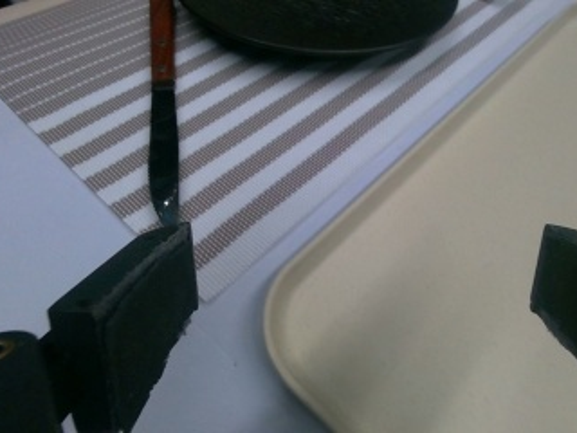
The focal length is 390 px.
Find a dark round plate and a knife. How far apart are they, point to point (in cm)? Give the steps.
Dark round plate: at (325, 27), depth: about 26.9 cm
Knife: at (163, 128), depth: about 20.8 cm
Gap in the image plane: about 12.0 cm
Depth gap = 26.9 - 20.8 = 6.1 cm
Straight-line distance = sqrt(gap in the image plane^2 + depth gap^2) = sqrt(12.0^2 + 6.1^2) = 13.5 cm
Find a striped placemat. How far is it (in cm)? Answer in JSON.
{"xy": [285, 121], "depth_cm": 22.7}
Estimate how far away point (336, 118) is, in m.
0.232
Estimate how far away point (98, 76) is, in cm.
23.7
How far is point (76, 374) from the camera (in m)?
0.062
